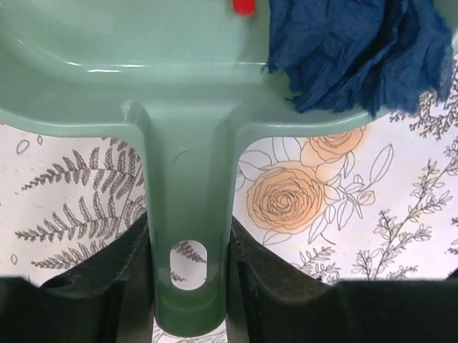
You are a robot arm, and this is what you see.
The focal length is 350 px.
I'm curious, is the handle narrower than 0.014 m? No
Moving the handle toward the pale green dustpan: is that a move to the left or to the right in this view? left
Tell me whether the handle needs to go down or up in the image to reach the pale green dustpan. up
